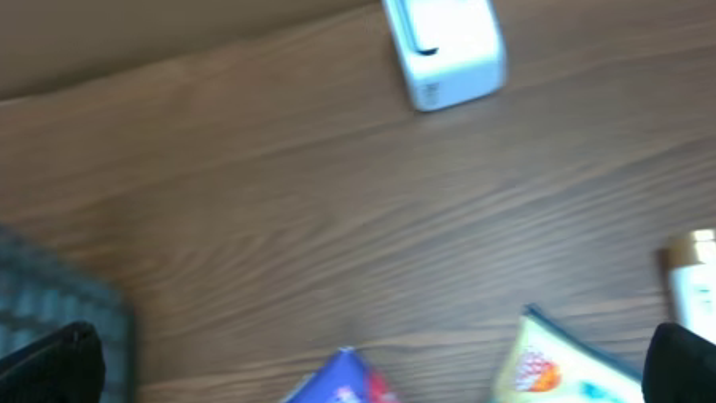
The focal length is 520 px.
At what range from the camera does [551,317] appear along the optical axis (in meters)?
0.434

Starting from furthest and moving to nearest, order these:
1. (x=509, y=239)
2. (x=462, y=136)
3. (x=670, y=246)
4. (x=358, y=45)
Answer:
1. (x=358, y=45)
2. (x=462, y=136)
3. (x=509, y=239)
4. (x=670, y=246)

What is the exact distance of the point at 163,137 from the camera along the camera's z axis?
1.946 ft

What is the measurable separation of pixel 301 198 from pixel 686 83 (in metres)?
0.389

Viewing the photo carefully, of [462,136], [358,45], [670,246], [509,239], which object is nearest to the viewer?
[670,246]

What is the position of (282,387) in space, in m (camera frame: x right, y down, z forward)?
(-0.066, 0.162, 0.463)

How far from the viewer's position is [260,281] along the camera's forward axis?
0.503m

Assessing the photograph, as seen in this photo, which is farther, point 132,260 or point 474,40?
point 132,260

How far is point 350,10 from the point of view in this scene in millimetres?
601

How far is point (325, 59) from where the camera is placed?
582mm

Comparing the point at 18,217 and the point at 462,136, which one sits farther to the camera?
the point at 18,217

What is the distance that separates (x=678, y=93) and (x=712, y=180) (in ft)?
0.298

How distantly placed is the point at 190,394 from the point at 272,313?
0.102m

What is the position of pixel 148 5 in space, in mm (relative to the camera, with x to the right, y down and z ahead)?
(-237, -221, 572)

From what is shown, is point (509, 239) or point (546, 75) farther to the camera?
point (546, 75)

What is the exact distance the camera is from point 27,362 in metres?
0.078

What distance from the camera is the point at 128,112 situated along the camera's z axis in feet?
2.031

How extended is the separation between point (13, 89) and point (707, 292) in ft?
2.655

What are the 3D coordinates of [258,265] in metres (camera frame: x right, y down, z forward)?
(-0.097, 0.061, 0.510)

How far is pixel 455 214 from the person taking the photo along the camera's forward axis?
0.484 metres

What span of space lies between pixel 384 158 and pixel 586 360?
0.833 feet

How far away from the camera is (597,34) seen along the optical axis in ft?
1.698

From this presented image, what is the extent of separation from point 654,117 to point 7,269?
0.540 m
